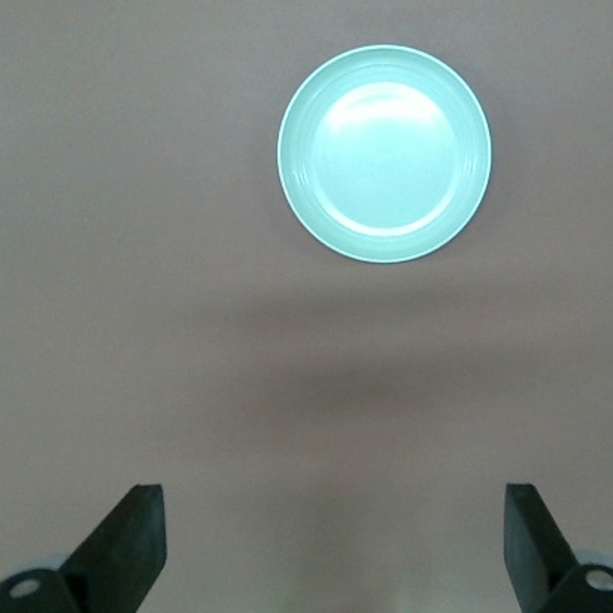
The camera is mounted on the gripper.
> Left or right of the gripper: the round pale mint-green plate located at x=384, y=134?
Right
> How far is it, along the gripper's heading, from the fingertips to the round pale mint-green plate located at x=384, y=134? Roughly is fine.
40 centimetres
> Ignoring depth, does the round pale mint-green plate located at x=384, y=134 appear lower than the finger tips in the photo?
No
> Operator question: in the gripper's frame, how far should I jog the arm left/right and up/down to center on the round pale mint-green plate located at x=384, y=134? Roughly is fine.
Right by 2 centimetres, up by 17 centimetres
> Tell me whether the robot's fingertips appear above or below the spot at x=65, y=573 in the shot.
Above
